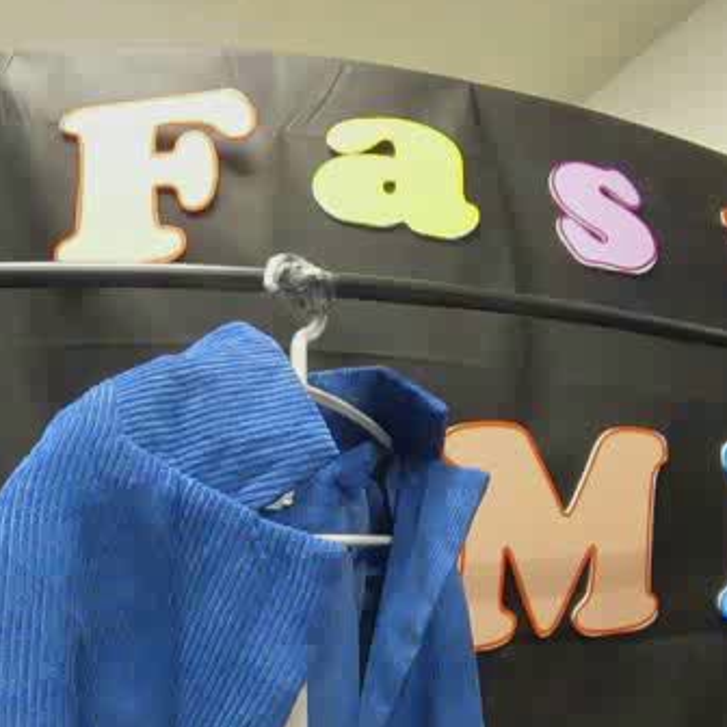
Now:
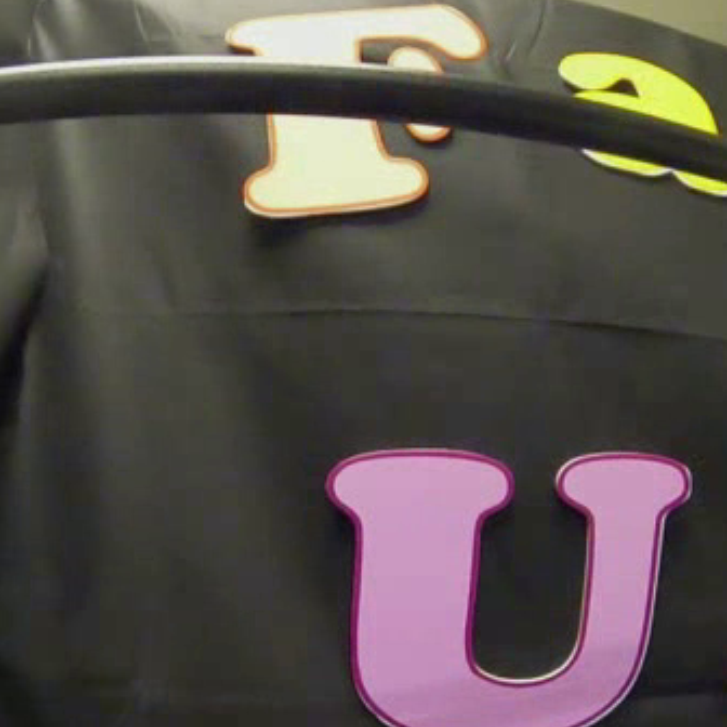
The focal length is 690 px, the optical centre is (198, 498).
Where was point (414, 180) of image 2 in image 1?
[175, 244]
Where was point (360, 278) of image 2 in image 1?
[133, 319]
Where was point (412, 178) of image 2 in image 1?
[174, 242]
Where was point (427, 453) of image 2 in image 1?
hidden
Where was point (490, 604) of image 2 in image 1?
hidden
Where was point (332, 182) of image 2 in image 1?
[116, 245]
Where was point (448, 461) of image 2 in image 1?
hidden
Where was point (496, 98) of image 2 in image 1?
[24, 268]
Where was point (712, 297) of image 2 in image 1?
[425, 321]
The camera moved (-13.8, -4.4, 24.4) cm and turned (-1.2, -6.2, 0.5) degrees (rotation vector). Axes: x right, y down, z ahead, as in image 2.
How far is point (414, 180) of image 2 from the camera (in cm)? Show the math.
In image 1: (175, 244)
Lens distortion: too large to triangulate
Estimated depth ≈ 56.4 cm
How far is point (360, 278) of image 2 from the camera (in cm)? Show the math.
In image 1: (133, 319)
Lens distortion: too large to triangulate
Estimated depth ≈ 56.3 cm
